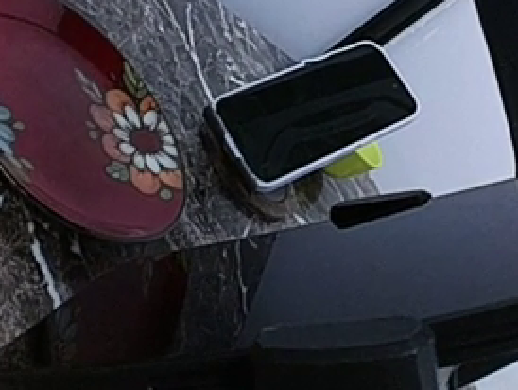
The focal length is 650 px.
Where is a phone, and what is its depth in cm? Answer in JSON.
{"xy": [292, 122], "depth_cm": 45.3}
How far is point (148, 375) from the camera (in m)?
0.096
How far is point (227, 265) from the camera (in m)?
0.135
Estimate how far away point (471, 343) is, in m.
0.089
